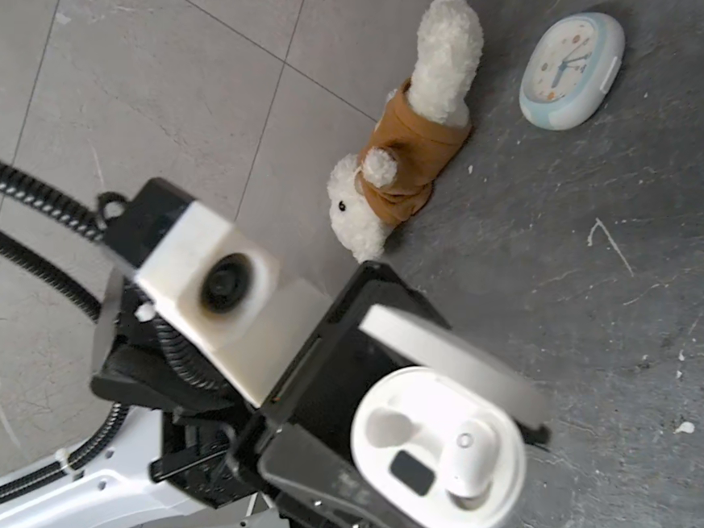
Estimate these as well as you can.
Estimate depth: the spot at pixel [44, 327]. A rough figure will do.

approximately 27 inches

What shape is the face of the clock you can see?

The clock's face is a rounded oval.

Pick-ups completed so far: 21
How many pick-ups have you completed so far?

21 pick-ups

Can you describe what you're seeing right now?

My gripper is by an open white earbud case with one earbud in it, and a white plush toy in a brown top and a small pale clock lie on a scuffed dark grey surface.

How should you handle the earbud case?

Gently, keeping it upright so the earbud stays in.

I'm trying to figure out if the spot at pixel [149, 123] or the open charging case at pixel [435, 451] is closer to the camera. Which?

the open charging case at pixel [435, 451]

